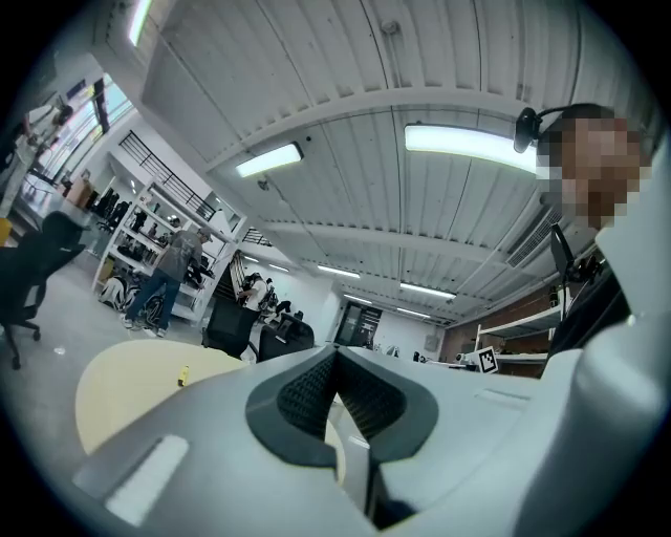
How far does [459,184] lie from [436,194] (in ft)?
0.974

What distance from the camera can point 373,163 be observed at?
61.09 inches

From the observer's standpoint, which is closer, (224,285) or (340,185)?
(340,185)

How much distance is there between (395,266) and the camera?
3554mm

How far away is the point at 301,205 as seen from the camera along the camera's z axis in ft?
9.193

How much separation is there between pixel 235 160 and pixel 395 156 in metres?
2.554

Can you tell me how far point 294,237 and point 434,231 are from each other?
3.356 meters

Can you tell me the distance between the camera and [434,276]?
3.203 meters

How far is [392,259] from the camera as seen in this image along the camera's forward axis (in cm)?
333.0

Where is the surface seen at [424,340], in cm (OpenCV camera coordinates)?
(334.8, 270.6, 513.0)

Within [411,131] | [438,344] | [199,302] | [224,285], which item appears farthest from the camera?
[224,285]

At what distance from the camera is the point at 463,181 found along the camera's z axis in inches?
49.51

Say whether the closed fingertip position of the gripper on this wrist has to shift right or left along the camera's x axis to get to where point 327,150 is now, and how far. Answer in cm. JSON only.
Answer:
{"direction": "left", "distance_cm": 8.2}

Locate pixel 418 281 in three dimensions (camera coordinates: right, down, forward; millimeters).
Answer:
(2167, 355, 3759)

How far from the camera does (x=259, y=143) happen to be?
1.708m

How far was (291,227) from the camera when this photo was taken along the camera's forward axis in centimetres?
347.8

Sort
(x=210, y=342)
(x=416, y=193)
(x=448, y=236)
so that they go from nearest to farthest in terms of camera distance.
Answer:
(x=210, y=342) → (x=416, y=193) → (x=448, y=236)

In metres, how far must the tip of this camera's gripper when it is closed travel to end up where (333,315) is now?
5.721

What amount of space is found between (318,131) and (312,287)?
4712 mm

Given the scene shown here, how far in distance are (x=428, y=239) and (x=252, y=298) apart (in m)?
3.175

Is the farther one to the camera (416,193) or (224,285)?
(224,285)

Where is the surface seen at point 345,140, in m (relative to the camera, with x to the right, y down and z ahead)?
(0.121, -1.358, 1.411)

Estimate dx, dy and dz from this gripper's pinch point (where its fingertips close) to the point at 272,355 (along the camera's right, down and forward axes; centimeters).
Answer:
(-46.0, 58.5, 91.8)

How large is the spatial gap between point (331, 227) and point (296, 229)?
897 mm

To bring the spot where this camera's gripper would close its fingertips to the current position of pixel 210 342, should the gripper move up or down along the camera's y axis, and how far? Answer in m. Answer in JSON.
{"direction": "down", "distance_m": 0.701}

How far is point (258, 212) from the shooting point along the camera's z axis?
3.659 m

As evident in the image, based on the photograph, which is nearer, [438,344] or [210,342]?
[210,342]
